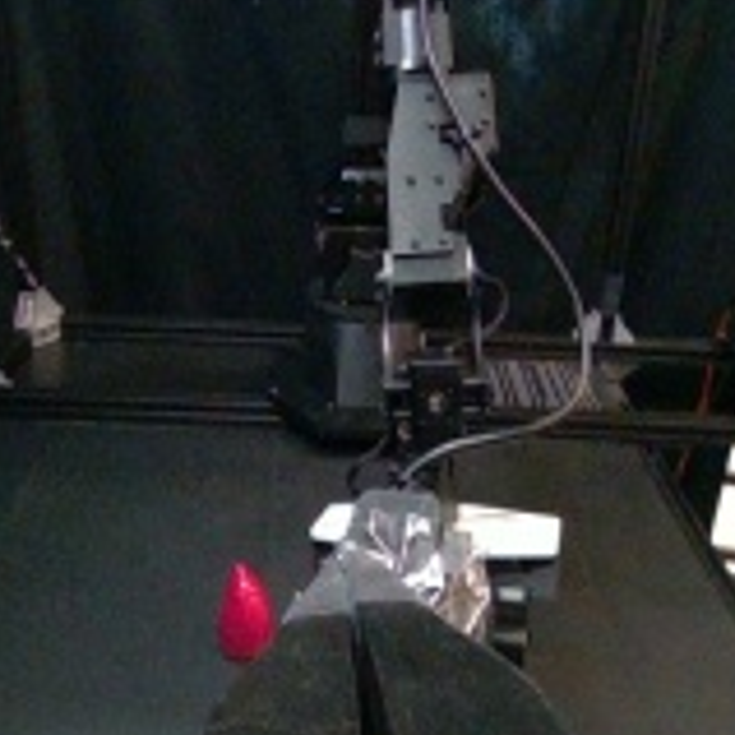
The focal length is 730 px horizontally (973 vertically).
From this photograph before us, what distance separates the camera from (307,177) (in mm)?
998

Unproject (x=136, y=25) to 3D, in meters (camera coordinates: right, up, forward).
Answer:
(-0.302, 0.333, 0.949)

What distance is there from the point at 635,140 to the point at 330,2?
1.354 ft

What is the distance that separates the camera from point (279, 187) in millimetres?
1002

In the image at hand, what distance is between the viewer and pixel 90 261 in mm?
1040

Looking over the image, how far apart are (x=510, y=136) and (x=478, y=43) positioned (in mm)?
99

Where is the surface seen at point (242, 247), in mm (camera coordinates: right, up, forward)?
(-177, 126, 1025)

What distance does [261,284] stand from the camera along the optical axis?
1.038m

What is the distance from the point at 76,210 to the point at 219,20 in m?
0.287

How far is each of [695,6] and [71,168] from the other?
83.1 centimetres

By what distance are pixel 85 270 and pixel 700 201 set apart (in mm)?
861

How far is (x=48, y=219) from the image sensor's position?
997 millimetres

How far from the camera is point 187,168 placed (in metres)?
0.996

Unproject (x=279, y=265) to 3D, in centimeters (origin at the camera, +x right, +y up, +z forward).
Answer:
(-12.6, 10.7, 103.1)

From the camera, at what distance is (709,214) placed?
1.009 metres

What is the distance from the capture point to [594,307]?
1.043 m

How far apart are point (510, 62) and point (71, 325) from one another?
2.136 feet

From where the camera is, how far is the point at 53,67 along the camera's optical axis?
967mm
